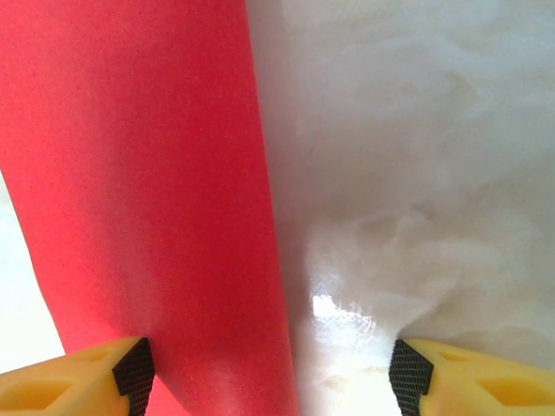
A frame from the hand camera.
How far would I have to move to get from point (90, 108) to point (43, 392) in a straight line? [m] Approximately 0.063 m.
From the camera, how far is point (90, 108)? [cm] About 8.9 cm.
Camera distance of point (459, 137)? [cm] Close to 7.3 cm.
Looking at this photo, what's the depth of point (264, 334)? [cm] That's 9.7 cm.
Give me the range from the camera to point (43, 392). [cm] About 7.0 cm.
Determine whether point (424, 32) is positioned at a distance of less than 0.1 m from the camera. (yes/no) Yes
